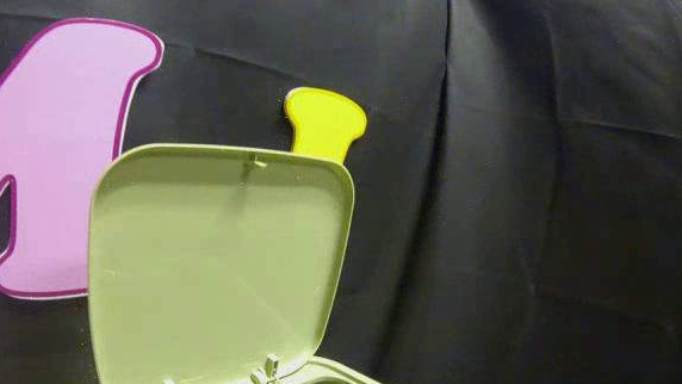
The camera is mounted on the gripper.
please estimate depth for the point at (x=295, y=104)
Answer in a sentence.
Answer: From where the picture was taken, the point at (x=295, y=104) is about 486 millimeters away.
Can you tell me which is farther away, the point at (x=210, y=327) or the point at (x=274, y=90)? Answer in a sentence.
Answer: Of the point at (x=210, y=327) and the point at (x=274, y=90), the more distant from the viewpoint is the point at (x=274, y=90).
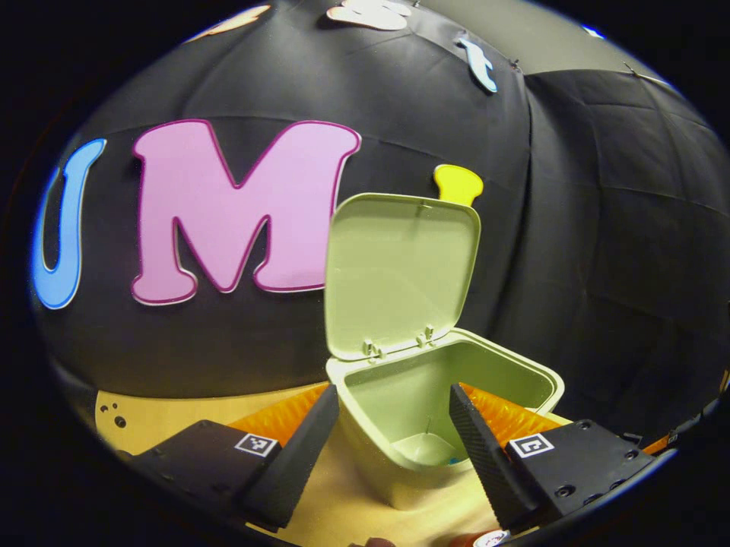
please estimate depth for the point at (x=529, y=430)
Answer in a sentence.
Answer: From where the picture was taken, the point at (x=529, y=430) is about 66 millimeters away.
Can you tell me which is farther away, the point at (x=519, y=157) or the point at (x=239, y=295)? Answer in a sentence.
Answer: Of the point at (x=519, y=157) and the point at (x=239, y=295), the more distant from the viewpoint is the point at (x=519, y=157).
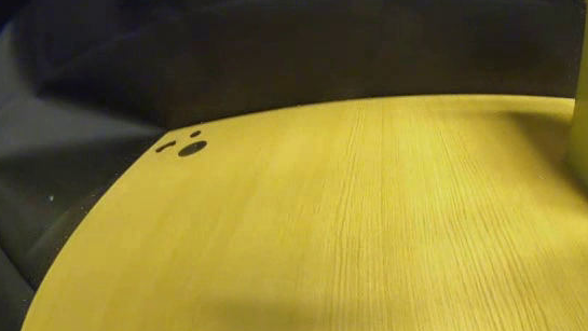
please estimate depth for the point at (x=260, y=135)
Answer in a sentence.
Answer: From where the picture was taken, the point at (x=260, y=135) is about 548 millimeters away.
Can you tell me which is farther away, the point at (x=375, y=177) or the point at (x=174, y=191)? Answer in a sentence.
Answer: Of the point at (x=375, y=177) and the point at (x=174, y=191), the more distant from the viewpoint is the point at (x=174, y=191).
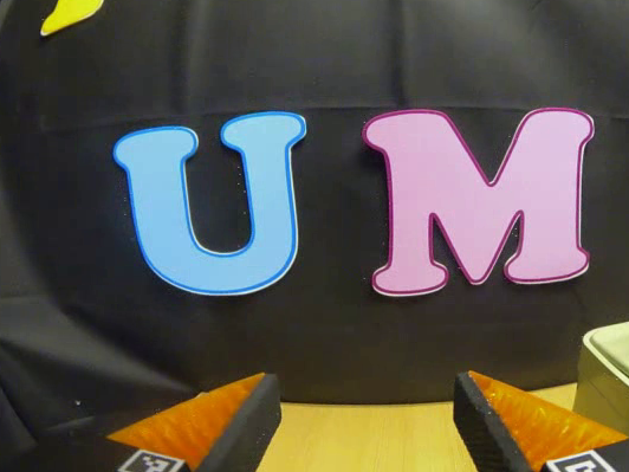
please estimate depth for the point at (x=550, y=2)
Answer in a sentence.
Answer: From where the picture was taken, the point at (x=550, y=2) is about 405 millimeters away.
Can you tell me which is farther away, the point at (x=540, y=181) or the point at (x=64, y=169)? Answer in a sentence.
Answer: Of the point at (x=540, y=181) and the point at (x=64, y=169), the more distant from the viewpoint is the point at (x=64, y=169).
